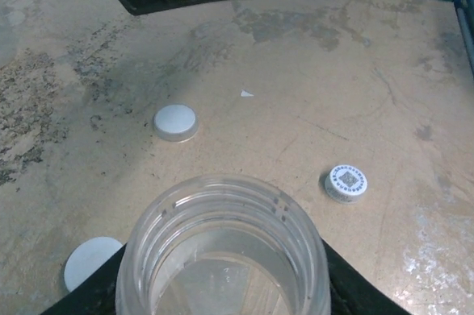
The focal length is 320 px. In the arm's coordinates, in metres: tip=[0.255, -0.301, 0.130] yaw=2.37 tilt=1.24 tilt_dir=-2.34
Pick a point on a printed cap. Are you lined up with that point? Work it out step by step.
Printed cap: pixel (346, 183)
Going straight down, the gripper lands at: (223, 247)
Offset right in the picture: about 0.095 m
Offset up in the picture: about 0.101 m
Picture right, in the arm's axes = (cos(yaw), sin(yaw)) = (cos(2.37), sin(2.37)) = (-0.717, 0.697)
Picture up, in the arm's axes = (-sin(yaw), cos(yaw)) = (-0.697, -0.717)
Move = offset right * picture right + offset up * picture up = 0.095 * (-0.717, 0.697) + 0.101 * (-0.697, -0.717) = (-0.139, -0.006) m
Target = tip + move = (0.255, -0.301) + (-0.139, -0.006) = (0.116, -0.307) m
Length of the move = sqrt((-0.139)^2 + (-0.006)^2) = 0.139 m
Lined up (within 0.02 m)? 0.139 >= 0.02, so no
